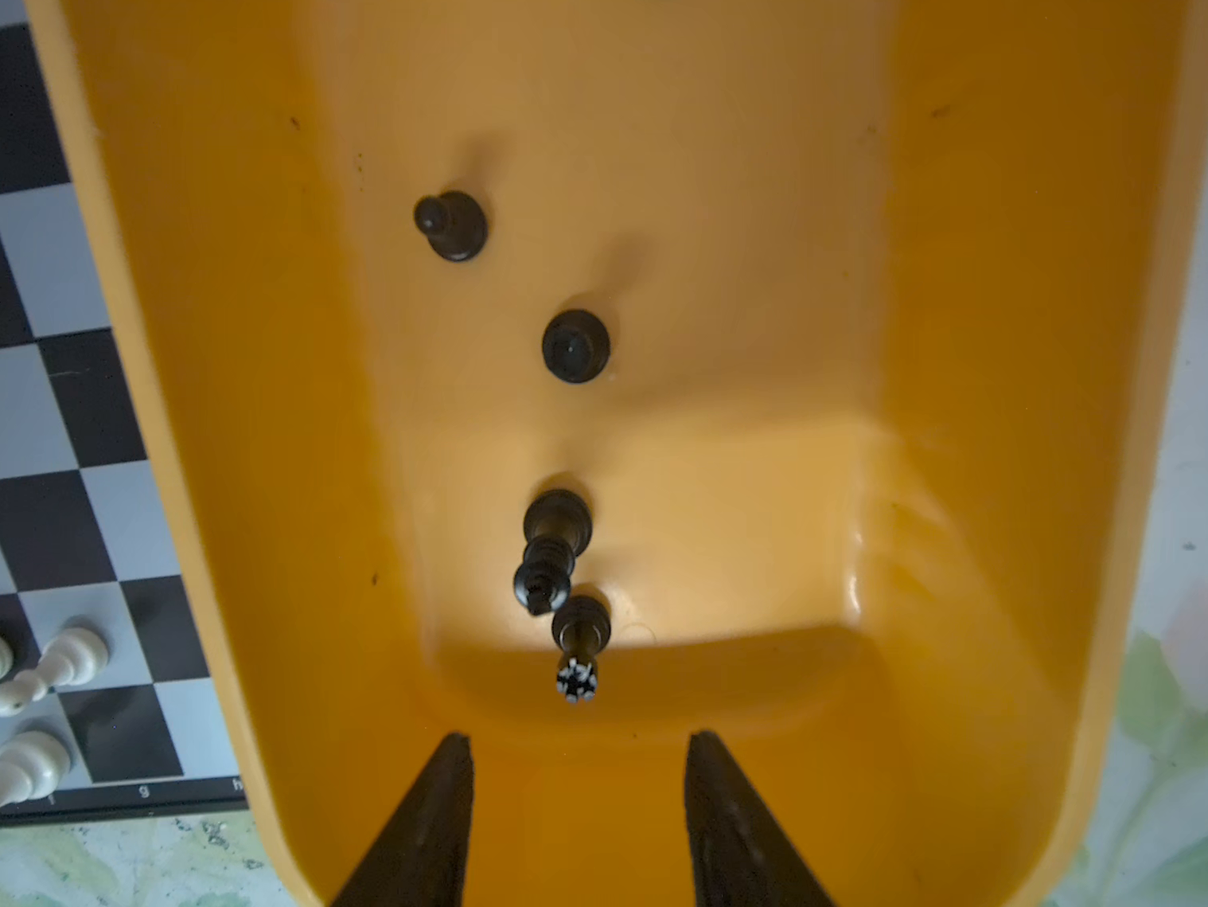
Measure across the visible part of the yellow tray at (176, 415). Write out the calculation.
True size: about 16.4 cm
Edge pixels: (142, 429), (1159, 429)
Size in pixels = 1159 - 142 = 1017 px
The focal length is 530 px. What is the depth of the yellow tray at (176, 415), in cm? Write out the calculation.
Distance from the camera = focal length * true size / size in pixels = 530 * 16.4 / 1017 = 8.5 cm
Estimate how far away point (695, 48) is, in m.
0.127
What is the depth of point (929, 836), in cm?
12.4
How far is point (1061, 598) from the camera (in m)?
0.097
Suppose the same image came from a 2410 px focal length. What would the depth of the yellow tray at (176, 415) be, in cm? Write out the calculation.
Distance from the camera = focal length * true size / size in pixels = 2410 * 16.4 / 1017 = 38.9 cm
